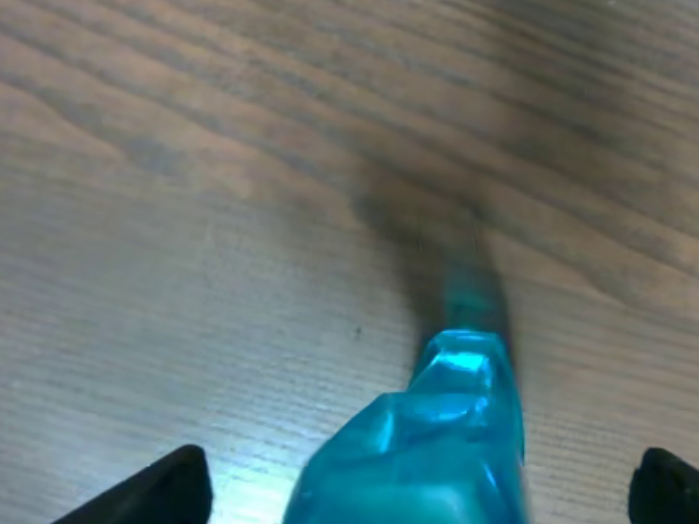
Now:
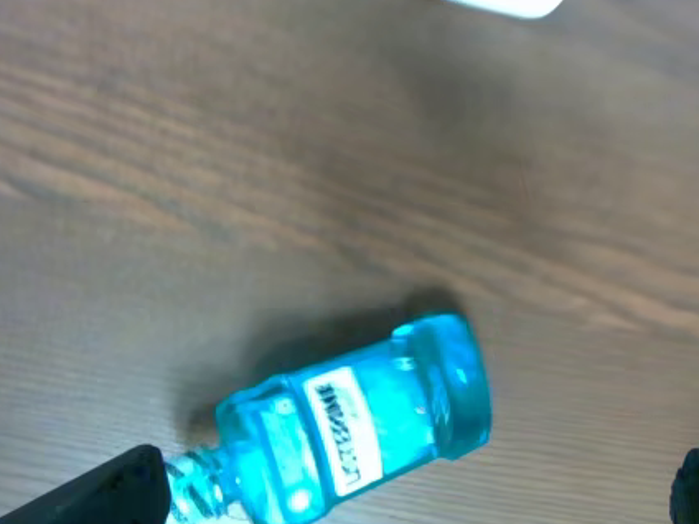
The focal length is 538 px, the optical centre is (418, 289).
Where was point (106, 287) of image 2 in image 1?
out of view
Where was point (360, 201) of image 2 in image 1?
[393, 123]
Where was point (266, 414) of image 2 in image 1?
hidden
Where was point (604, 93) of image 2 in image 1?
out of view
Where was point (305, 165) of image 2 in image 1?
[308, 56]
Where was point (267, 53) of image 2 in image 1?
out of view
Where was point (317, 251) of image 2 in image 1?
[317, 201]
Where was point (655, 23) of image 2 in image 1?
out of view
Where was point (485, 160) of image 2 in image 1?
[610, 64]
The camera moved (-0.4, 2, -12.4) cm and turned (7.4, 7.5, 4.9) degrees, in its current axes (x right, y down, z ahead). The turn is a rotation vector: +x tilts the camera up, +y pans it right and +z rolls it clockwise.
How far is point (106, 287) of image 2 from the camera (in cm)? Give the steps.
In image 1: out of view, so can't triangulate
Estimated depth ≈ 28.2 cm
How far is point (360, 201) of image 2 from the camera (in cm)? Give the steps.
In image 1: (393, 123)
Lens distortion: small
Corrected for the turn = (393, 123) rotated by (-7.4, -7.5, -4.9) degrees = (312, 200)
Shift in x = 312 − 360 = -48 px
Pixels from centre = 312 − 418 = -106 px
Depth = (focal length × move right − pixels from centre × move ahead) / shift = (538 × (-0.4) − (-106) × (-12.4)) / (-48) = (-215.2 − 1314.4) / (-48) = -1529.6 / (-48) = 31.9 cm
